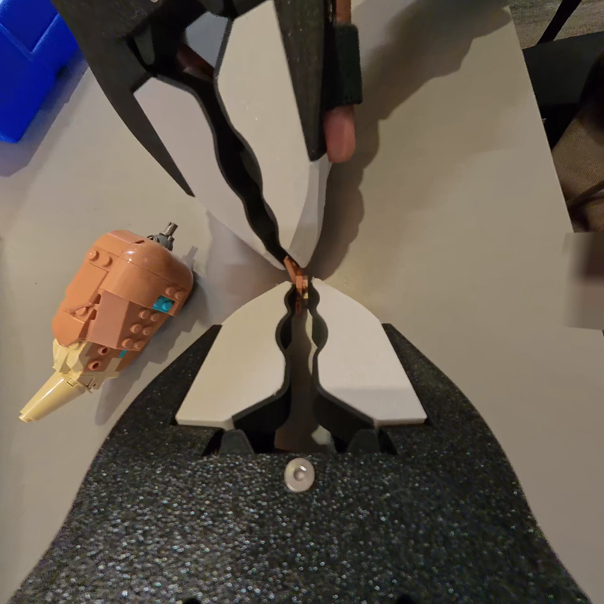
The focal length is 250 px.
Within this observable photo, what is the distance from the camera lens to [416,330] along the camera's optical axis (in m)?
0.140

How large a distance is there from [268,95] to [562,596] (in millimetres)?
132

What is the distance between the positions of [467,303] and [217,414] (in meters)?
0.139

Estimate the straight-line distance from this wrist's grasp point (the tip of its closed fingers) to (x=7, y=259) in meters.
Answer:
0.217

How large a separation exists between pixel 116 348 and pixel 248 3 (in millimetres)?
150

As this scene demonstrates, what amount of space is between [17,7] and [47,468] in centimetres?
31.1

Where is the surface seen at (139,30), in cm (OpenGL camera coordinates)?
(-5.2, 8.8, -8.2)

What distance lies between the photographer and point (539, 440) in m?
0.121

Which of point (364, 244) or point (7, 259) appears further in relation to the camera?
point (7, 259)

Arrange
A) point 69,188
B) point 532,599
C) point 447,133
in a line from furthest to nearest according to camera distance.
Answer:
1. point 69,188
2. point 447,133
3. point 532,599

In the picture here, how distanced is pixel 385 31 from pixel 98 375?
1.008 ft

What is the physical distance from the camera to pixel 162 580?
38 mm

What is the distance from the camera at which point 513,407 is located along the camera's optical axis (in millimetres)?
126

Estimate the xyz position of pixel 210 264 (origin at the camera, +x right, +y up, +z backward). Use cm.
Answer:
(-6.0, 2.4, -16.5)

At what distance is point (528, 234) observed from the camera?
14.6 cm

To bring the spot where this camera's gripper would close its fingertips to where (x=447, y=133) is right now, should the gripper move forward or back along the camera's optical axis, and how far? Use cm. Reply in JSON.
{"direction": "forward", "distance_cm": 2.4}

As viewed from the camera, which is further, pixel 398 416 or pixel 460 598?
pixel 398 416

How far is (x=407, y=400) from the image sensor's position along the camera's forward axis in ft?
0.223

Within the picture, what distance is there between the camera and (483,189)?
156 mm

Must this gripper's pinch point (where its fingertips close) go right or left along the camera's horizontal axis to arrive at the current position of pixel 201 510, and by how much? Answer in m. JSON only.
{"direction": "left", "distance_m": 0.017}

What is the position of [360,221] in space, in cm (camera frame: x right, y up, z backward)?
(3.7, 5.1, -16.0)

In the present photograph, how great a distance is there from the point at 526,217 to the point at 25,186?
354 millimetres

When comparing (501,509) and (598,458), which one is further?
(598,458)

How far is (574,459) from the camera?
0.118m

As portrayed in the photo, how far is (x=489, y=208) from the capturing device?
0.152m

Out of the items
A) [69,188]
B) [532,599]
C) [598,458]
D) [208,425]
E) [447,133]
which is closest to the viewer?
[532,599]

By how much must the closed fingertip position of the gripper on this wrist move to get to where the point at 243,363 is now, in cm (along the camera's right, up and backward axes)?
(-1.7, -2.9, 6.5)
